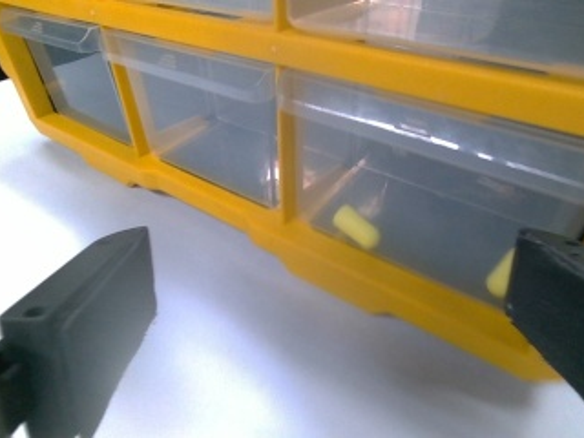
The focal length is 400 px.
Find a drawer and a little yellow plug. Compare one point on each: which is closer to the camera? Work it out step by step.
Drawer: pixel (429, 177), depth ≈ 14.8 cm
Little yellow plug: pixel (349, 221), depth ≈ 18.5 cm
Compare the depths: 14.8 < 18.5
Closer: drawer
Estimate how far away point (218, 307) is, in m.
0.20
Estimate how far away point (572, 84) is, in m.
0.10
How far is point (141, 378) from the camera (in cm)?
16.9
